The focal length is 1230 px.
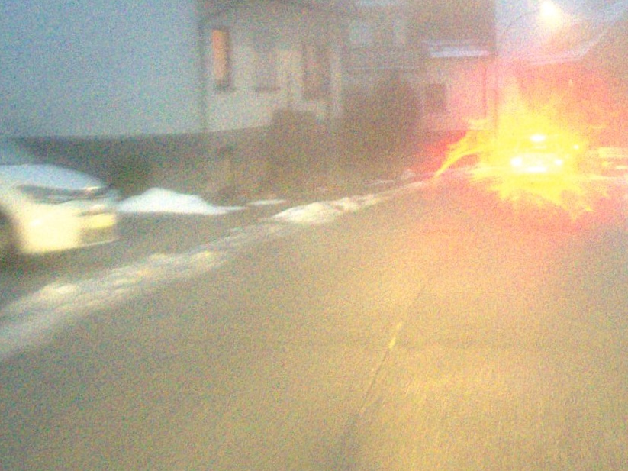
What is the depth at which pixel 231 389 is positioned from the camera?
7721mm

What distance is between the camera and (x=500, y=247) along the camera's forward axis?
1659cm

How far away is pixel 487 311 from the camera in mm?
10857

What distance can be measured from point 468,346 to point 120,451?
11.4 feet

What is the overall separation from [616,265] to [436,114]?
136ft

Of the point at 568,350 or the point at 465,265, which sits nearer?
the point at 568,350

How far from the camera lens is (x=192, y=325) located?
10039 mm

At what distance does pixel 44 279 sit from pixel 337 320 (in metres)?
4.14

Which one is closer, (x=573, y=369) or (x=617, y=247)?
(x=573, y=369)

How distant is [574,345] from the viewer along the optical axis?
30.0 ft

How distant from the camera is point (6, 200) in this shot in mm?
13239

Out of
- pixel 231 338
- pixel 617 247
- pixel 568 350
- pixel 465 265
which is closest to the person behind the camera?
pixel 568 350

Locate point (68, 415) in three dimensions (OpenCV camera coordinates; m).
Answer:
(-1.34, 0.94, 7.11)

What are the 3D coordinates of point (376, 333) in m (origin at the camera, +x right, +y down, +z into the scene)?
(0.49, 0.72, 9.62)

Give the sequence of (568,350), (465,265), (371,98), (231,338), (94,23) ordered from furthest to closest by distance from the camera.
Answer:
(371,98) > (94,23) > (465,265) > (231,338) > (568,350)

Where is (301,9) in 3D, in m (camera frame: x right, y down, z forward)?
(-0.34, -5.57, 31.84)

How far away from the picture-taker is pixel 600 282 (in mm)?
12736

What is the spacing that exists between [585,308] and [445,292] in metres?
1.64

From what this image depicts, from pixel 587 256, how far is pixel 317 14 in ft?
64.1

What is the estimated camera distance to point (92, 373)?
8305mm

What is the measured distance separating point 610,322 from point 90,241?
20.0 ft

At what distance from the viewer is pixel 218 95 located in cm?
2589

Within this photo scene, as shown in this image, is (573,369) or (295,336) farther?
(295,336)
